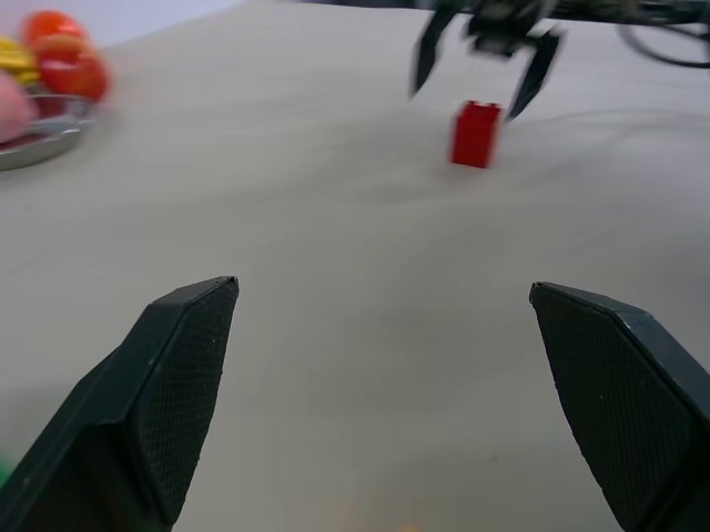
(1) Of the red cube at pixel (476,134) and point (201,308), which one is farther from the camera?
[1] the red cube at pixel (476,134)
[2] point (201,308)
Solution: [1] the red cube at pixel (476,134)
